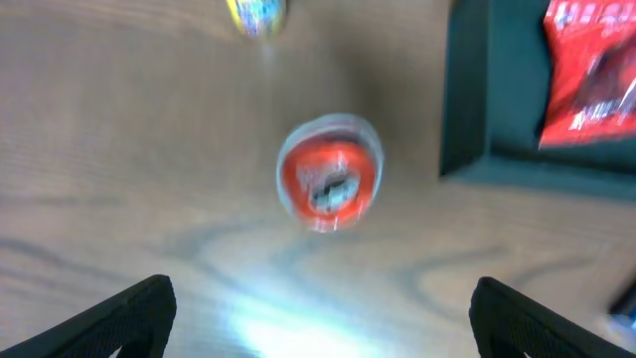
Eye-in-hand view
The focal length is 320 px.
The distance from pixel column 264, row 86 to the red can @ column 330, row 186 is 16.2 centimeters.
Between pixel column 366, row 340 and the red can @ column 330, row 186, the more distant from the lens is pixel column 366, row 340.
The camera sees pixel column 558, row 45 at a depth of 30.7 centimeters.
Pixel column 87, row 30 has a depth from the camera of 33.1 centimeters.
